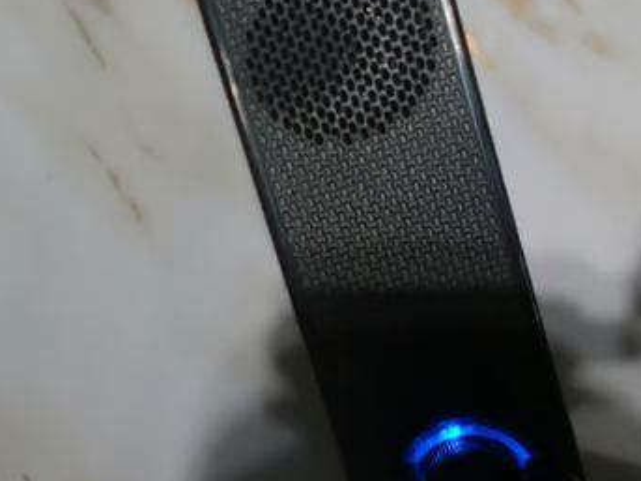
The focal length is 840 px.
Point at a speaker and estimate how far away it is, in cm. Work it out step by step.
Location: (337, 38)
Endpoints: (277, 249), (502, 188)
Size in pixels = √((502 − 277)² + (249 − 188)²) = 233 px
Real size ≈ 5.5 cm
Distance from the camera = focal length × real size / size in pixels = 840 × 5.5 / 233 = 19.8 cm
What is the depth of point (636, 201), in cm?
26.1
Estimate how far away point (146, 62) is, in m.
0.26
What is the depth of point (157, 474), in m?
0.28
